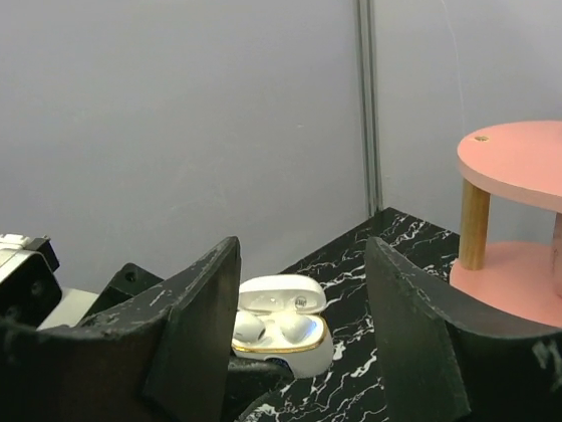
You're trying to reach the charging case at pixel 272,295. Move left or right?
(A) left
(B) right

A

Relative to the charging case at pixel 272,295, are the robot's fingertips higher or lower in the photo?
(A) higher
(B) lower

A

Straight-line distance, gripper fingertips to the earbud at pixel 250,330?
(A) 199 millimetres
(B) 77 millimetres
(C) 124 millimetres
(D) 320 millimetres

B

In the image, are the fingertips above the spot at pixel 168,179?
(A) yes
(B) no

B

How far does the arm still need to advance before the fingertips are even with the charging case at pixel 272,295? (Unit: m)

0.012 metres

